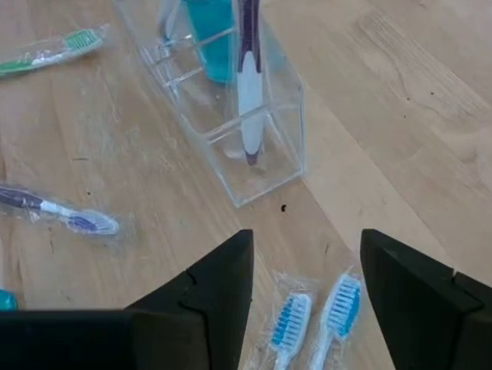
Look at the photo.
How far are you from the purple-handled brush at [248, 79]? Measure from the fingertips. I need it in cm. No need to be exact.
11 centimeters

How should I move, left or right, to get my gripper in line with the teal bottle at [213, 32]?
Left

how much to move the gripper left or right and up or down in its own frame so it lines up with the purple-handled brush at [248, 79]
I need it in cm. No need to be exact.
Left: 3 centimeters and up: 4 centimeters

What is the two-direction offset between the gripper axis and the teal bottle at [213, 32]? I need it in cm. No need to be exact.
Left: 5 centimeters and up: 7 centimeters

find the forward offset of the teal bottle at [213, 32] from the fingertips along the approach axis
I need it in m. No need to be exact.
0.15 meters

